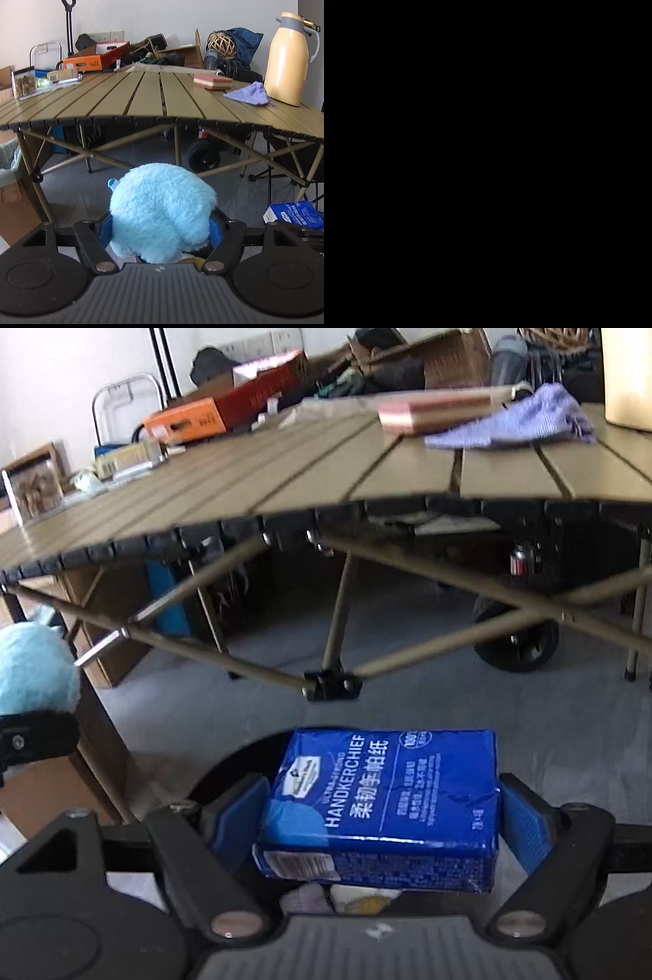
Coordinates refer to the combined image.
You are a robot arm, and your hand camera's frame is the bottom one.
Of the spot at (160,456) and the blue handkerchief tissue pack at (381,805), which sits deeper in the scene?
spot at (160,456)
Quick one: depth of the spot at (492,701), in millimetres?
816
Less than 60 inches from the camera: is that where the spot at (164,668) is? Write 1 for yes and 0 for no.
1
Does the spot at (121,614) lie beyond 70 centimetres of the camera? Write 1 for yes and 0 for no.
1
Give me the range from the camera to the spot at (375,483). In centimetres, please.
27.1
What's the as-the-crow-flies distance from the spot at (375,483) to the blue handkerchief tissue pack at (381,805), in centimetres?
20.5
